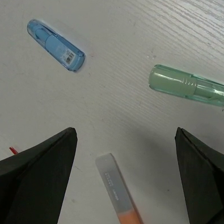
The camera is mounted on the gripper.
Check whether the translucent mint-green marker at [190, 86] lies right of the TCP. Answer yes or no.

Yes.

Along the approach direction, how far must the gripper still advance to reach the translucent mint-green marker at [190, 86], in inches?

3

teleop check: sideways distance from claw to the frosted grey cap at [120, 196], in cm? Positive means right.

-1

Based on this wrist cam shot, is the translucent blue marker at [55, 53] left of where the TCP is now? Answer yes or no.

Yes.

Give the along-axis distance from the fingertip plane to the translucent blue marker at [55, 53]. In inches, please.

5

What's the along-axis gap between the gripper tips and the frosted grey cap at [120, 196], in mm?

7

